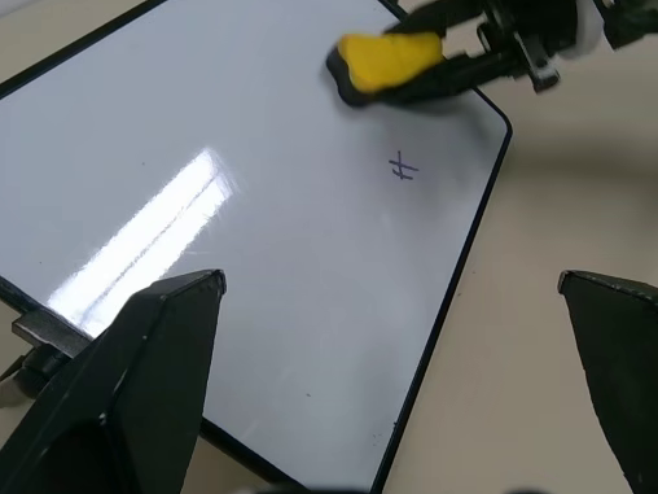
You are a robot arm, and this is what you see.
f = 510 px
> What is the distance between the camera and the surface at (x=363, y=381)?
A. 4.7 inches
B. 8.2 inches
B.
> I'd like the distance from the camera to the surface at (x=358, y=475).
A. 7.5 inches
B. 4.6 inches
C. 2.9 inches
A.
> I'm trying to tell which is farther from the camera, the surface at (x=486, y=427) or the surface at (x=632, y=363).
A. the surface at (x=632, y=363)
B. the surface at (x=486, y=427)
B.
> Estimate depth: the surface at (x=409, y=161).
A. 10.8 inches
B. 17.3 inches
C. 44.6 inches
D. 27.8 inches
A.
